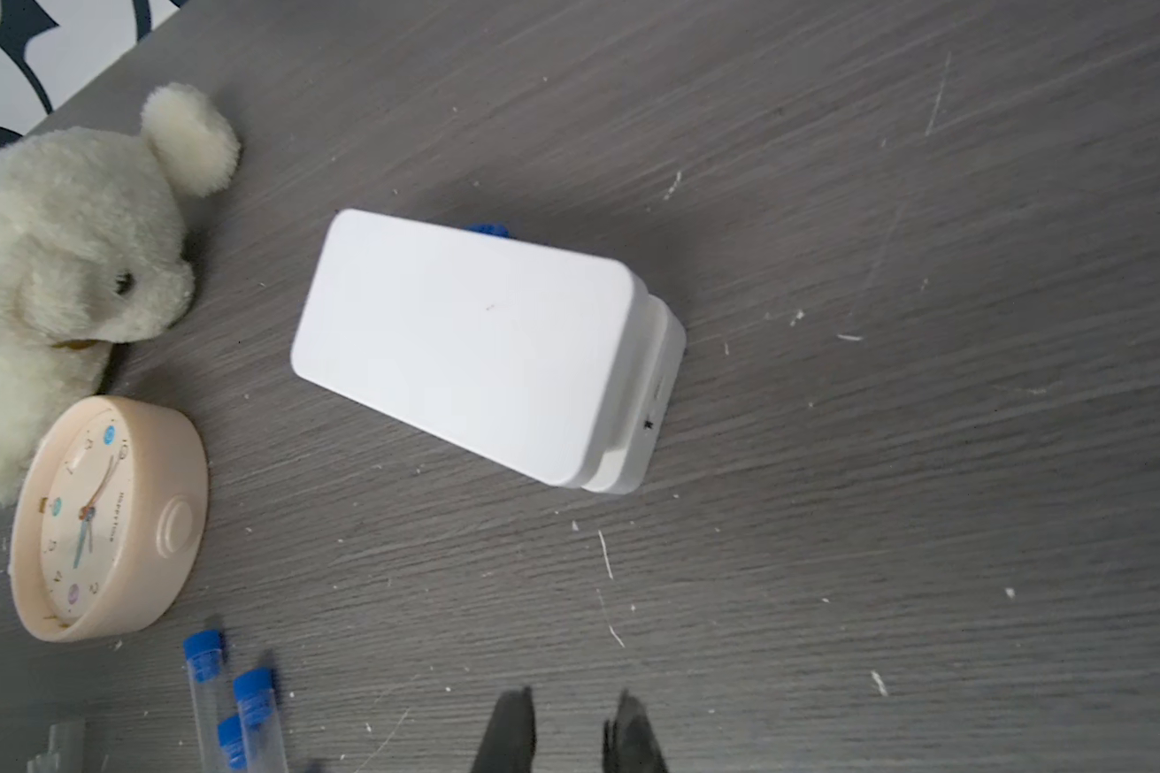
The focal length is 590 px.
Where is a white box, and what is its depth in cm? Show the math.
Pixel: (472, 337)
Edges: (458, 446), (521, 243)
Apparent size = sqrt((521 - 458)^2 + (446 - 243)^2) = 213 px
Real size ≈ 6.5 cm
Distance = focal length * real size / apparent size = 590 * 6.5 / 213 = 18.0 cm
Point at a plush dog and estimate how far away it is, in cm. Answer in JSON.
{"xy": [48, 264], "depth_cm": 29.4}
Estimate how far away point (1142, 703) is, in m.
0.146
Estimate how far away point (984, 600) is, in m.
0.165
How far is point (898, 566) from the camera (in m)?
0.176
